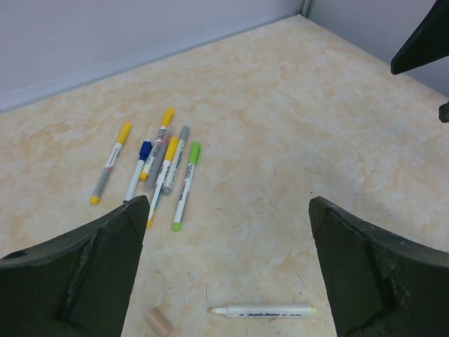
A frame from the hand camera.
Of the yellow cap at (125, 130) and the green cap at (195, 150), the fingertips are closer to the green cap.
